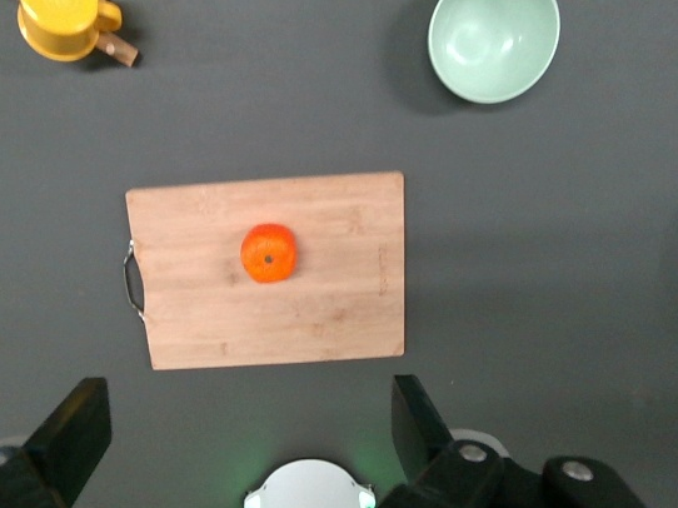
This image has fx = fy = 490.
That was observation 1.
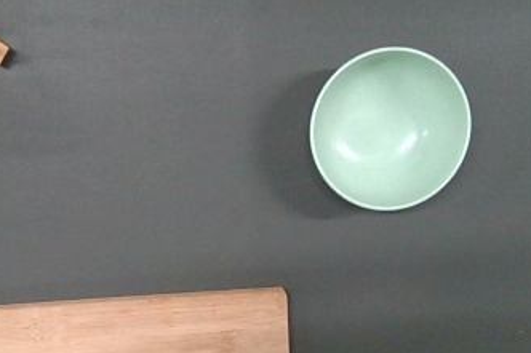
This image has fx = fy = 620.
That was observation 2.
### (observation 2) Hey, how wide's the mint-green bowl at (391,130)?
It measures about 134 millimetres.

